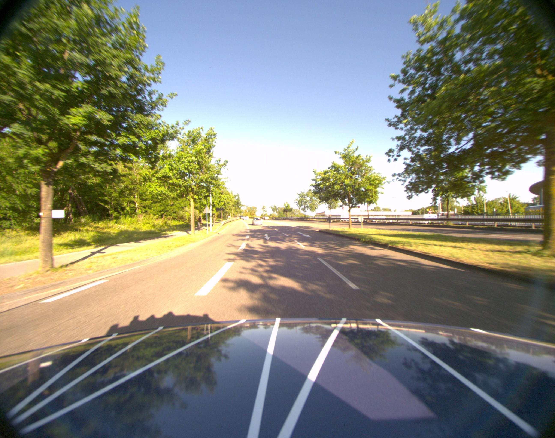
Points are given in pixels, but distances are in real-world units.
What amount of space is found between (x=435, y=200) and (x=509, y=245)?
51.6 feet

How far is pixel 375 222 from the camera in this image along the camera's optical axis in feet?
91.7

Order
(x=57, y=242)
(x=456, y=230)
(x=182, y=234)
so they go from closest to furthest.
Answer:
(x=57, y=242), (x=456, y=230), (x=182, y=234)

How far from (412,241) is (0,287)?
15022mm

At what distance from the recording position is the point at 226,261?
8.12 m

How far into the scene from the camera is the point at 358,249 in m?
8.88

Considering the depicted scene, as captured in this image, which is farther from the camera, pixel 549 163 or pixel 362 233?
pixel 362 233

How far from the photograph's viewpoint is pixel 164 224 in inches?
1074

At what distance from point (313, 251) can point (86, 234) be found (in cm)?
1900

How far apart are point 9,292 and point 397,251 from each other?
11677 millimetres

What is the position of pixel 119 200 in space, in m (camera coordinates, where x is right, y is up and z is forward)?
(-21.19, 2.73, 25.96)

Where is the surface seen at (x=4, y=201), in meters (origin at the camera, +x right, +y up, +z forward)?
(-14.08, 1.02, 10.02)

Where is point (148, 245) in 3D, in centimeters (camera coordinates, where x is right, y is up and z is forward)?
(-839, -155, 1253)

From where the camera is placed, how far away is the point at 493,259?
226 inches

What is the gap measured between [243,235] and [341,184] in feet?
35.1

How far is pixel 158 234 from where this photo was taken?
60.0ft

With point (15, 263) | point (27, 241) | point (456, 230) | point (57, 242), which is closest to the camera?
point (15, 263)

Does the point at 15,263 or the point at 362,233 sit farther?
the point at 362,233

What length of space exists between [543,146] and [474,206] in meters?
40.5

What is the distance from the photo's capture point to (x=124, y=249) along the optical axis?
1096cm

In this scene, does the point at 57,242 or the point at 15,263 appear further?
the point at 57,242

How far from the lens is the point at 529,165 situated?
18.7 ft

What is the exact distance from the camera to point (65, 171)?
266 inches
